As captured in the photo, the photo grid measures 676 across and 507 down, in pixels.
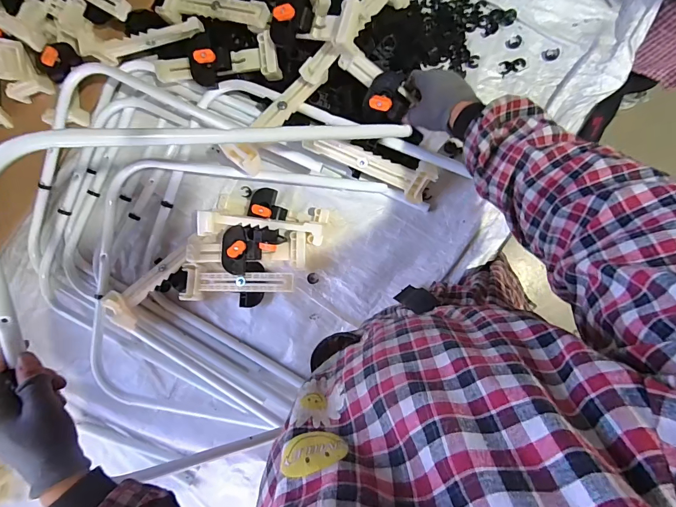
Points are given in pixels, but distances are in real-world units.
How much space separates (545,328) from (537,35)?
0.556 metres

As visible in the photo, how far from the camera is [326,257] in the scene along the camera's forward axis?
25.10 inches

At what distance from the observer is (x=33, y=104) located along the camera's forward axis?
722 mm

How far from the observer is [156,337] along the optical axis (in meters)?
0.653

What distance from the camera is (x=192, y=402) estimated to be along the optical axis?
0.677 meters

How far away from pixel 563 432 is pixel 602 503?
0.028m

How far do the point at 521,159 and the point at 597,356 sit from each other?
24.6 cm

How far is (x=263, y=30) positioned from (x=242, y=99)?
0.114m

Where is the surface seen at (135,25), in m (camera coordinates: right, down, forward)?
(-0.331, -0.373, 0.619)

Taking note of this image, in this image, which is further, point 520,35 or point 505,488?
point 520,35

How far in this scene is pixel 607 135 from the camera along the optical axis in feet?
4.411

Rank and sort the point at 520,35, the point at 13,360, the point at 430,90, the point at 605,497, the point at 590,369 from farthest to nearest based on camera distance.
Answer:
the point at 520,35
the point at 430,90
the point at 13,360
the point at 590,369
the point at 605,497

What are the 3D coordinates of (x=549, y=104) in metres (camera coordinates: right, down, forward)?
(0.321, -0.226, 0.574)

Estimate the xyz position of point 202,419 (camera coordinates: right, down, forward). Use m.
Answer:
(-0.234, 0.286, 0.655)

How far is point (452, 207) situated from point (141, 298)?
0.528 m

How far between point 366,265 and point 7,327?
0.447m

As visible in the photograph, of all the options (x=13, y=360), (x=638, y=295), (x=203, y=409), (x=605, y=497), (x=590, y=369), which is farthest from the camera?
(x=203, y=409)

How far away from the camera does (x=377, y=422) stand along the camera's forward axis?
8.58 inches

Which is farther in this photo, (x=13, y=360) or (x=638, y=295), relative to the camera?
(x=13, y=360)

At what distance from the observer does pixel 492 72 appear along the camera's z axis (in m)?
0.594

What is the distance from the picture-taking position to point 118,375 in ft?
2.194

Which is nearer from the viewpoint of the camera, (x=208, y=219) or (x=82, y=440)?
(x=208, y=219)

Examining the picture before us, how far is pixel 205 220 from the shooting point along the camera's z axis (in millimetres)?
589
